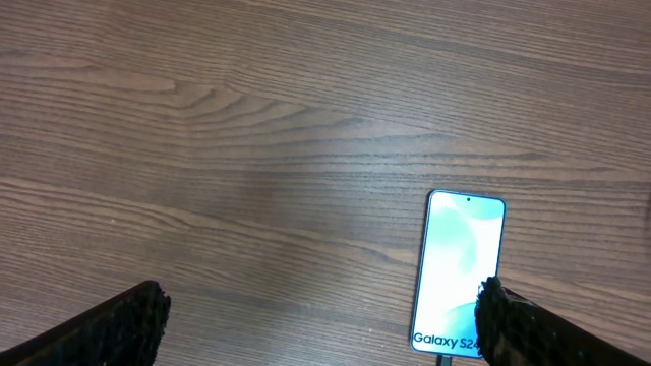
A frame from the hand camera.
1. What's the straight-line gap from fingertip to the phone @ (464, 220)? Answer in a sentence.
The phone @ (464, 220) is located 26.1 centimetres from the end effector's fingertips.
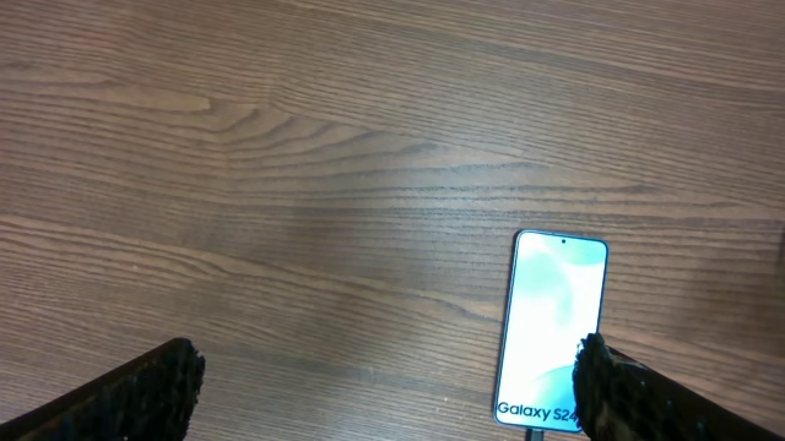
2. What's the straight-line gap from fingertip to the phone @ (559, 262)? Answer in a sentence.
The phone @ (559, 262) is located 26.2 centimetres from the end effector's fingertips.
